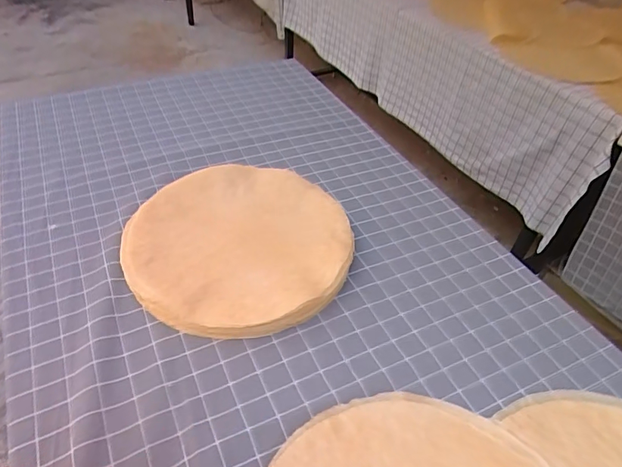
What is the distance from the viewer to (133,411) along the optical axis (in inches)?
22.13

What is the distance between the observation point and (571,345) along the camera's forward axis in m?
0.69

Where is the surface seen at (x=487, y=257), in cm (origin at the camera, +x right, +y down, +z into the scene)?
(31.6, 4.3, 81.3)

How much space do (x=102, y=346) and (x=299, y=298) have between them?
0.28 meters

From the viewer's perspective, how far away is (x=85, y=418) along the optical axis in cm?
55.1

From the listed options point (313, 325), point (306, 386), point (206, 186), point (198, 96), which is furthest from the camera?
point (198, 96)

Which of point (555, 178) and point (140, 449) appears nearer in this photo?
point (140, 449)

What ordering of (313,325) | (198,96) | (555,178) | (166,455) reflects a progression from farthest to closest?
(555,178) > (198,96) > (313,325) > (166,455)

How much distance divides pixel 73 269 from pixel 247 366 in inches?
13.31

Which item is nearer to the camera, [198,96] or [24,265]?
[24,265]

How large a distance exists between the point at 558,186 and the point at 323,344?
1.12 metres

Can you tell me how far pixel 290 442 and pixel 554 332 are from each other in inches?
17.56

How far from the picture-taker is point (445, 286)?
0.75 m

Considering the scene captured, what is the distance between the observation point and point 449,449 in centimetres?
53.8

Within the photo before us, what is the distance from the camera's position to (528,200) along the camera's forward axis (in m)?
1.54

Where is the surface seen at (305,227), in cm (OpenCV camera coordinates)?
(-0.9, -1.1, 77.5)

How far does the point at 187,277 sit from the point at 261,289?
112 mm

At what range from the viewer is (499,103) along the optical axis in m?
1.54

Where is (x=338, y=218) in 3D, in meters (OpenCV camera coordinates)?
(0.048, -0.026, 0.809)

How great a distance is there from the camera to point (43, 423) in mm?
550

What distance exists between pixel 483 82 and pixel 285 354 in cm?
137.2

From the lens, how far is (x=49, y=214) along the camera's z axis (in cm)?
81.6

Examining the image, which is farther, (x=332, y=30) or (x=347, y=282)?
(x=332, y=30)
